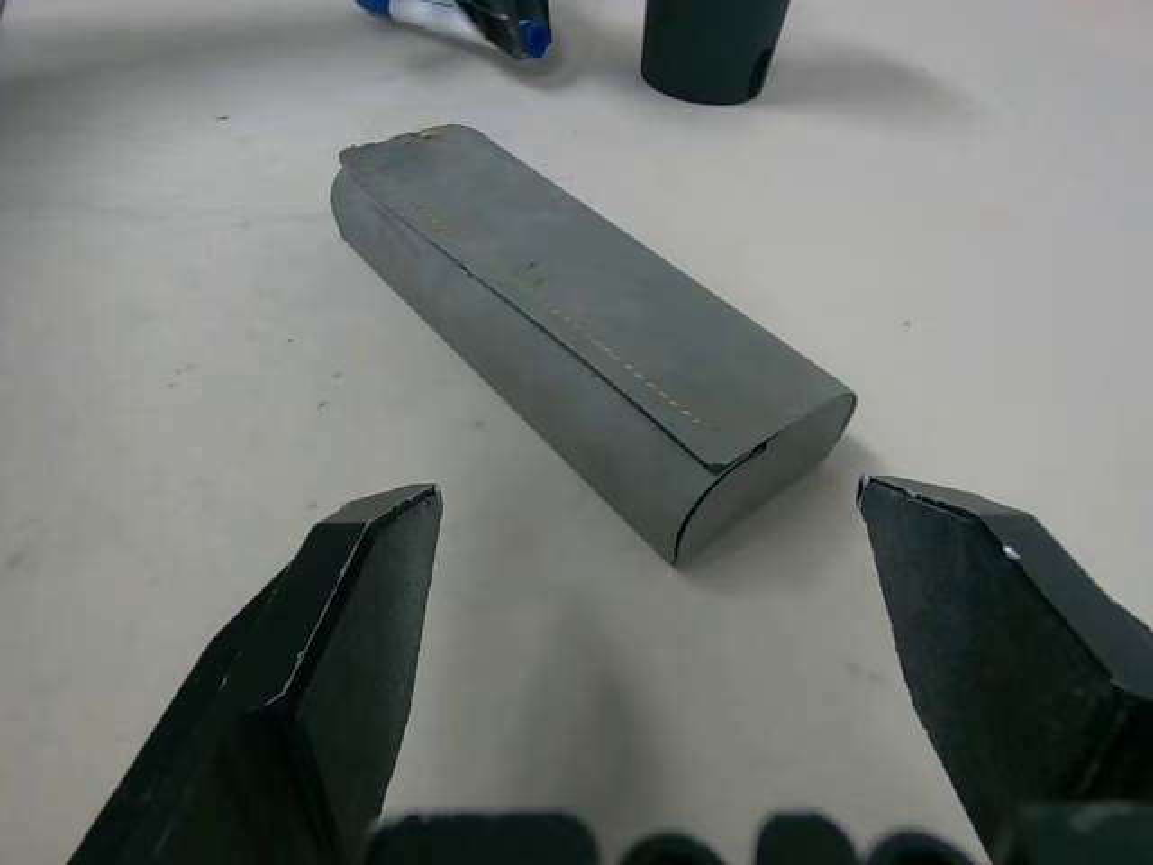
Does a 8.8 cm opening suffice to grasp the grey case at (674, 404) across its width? Yes.
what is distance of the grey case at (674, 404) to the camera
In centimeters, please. The grey case at (674, 404) sits 13.6 cm from the camera.
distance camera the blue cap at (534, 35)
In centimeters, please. The blue cap at (534, 35) lies at roughly 27.1 cm from the camera.
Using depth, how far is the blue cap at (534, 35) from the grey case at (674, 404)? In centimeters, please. From the blue cap at (534, 35) to the grey case at (674, 404) it is 20.2 cm.
